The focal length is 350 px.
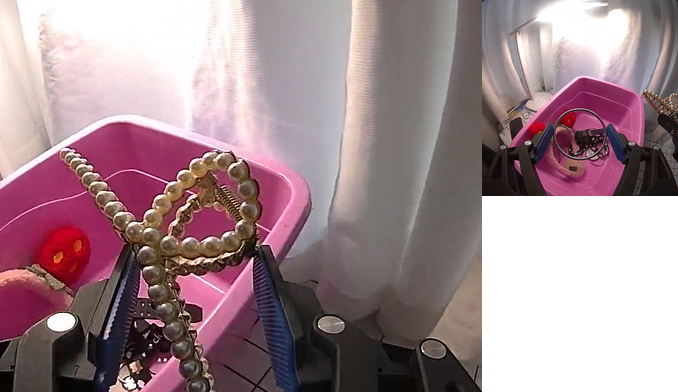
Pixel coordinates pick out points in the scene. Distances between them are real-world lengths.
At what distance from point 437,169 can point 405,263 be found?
0.111m

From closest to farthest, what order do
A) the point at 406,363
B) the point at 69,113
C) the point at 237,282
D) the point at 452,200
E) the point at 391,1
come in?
1. the point at 406,363
2. the point at 391,1
3. the point at 237,282
4. the point at 452,200
5. the point at 69,113

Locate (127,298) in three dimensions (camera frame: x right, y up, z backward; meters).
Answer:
(-0.032, -0.030, -0.094)

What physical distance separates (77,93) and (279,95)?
25.1 centimetres

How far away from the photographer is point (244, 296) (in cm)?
20.7

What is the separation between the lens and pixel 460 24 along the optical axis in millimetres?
167

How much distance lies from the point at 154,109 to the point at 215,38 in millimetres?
183

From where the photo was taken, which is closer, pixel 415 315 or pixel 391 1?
pixel 391 1

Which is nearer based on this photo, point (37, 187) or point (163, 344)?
point (37, 187)

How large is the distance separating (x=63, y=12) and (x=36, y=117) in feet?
1.074

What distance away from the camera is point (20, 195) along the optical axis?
0.294m

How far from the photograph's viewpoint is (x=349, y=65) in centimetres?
21.2

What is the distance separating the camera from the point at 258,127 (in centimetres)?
29.4

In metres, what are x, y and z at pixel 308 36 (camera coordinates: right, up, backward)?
(0.049, 0.109, -0.225)

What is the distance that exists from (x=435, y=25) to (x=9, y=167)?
0.613 metres

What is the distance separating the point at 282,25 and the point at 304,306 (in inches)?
7.76

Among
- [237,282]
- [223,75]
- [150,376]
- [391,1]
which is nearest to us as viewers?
[391,1]

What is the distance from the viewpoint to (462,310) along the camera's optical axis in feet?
0.833

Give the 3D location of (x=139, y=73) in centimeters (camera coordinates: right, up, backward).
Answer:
(-11.9, 14.6, -38.8)

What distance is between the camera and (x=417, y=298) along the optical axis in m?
0.316

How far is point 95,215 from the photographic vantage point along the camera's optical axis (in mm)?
386

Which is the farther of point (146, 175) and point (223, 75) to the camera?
point (146, 175)

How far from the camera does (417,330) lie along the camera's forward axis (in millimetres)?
337
